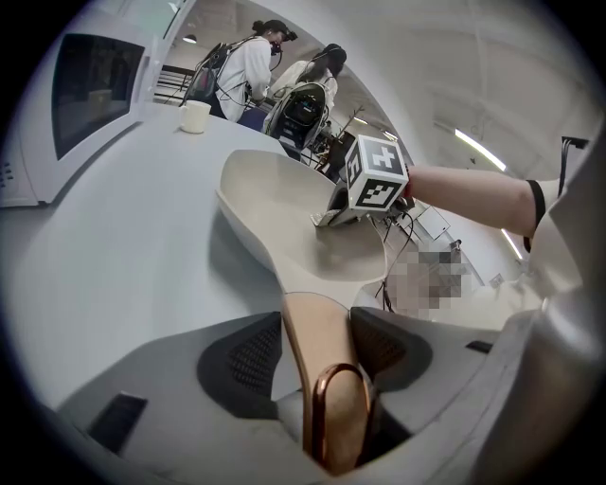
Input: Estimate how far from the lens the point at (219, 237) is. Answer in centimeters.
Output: 19.0 cm
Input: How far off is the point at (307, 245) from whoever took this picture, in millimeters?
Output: 228 mm
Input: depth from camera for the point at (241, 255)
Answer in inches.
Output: 7.7 in
